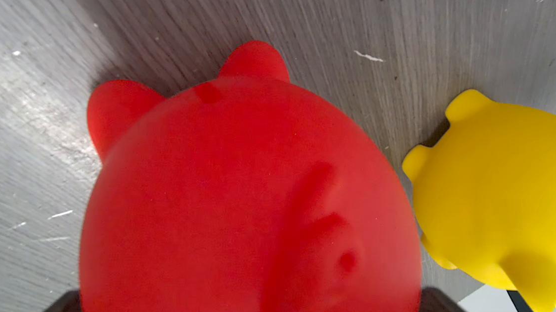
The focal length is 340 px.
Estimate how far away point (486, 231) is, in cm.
19.4
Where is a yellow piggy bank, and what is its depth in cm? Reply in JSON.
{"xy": [520, 190], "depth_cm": 18.5}
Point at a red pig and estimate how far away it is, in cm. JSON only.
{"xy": [251, 264], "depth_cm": 7.2}
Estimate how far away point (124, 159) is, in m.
0.083
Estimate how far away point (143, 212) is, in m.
0.076
